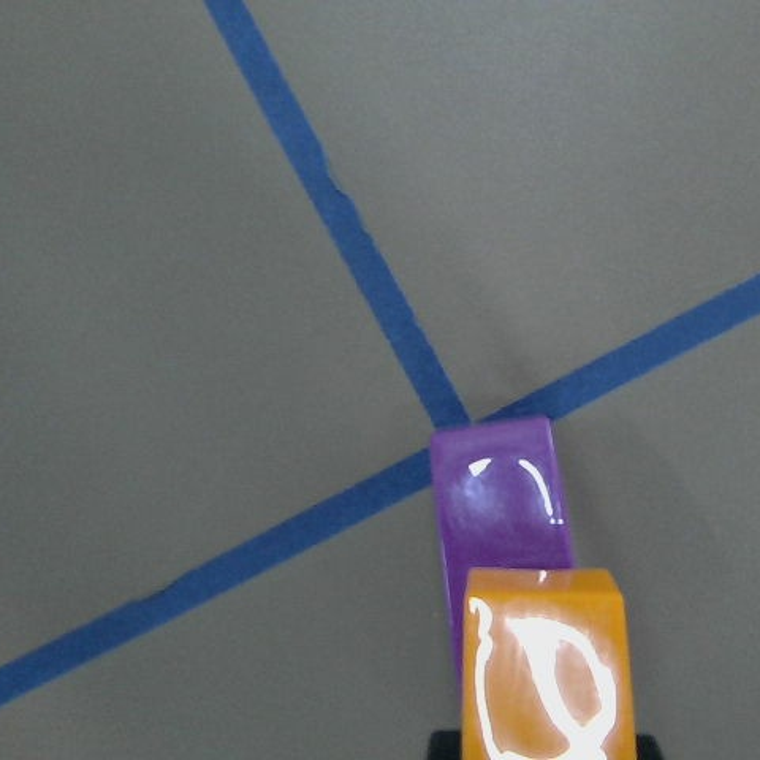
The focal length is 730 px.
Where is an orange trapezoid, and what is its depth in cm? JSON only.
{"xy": [545, 667], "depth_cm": 13.9}
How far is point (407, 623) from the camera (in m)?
0.203
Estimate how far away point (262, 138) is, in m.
0.205
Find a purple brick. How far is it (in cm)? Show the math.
Pixel: (497, 501)
Opposite edges: (442, 556), (571, 539)
Size in the image = sqrt((571 - 442)**2 + (556 - 539)**2) = 130 px
Physical size ~ 3.1 cm
Distance from the camera = focal length * physical size / size in the image = 730 * 3.1 / 130 = 17.4 cm
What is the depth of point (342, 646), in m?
0.204
